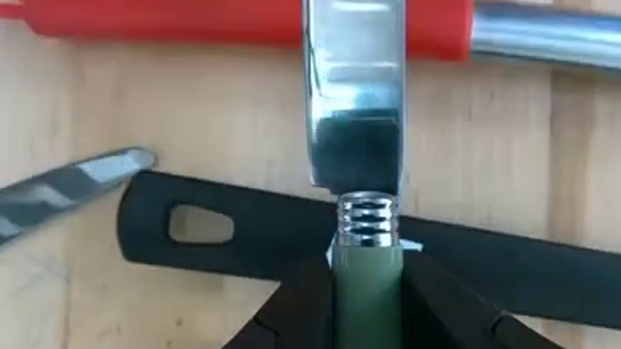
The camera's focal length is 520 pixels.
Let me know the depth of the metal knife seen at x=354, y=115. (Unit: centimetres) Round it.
Roughly 9 centimetres.
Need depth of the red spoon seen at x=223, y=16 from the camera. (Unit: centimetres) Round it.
Roughly 13 centimetres.
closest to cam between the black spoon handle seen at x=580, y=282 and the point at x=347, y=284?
The point at x=347, y=284.
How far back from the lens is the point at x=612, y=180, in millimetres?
Roughly 138 millimetres.
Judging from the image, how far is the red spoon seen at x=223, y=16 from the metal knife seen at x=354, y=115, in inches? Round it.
Roughly 2 inches.
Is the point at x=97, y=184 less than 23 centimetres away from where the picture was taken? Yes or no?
Yes.
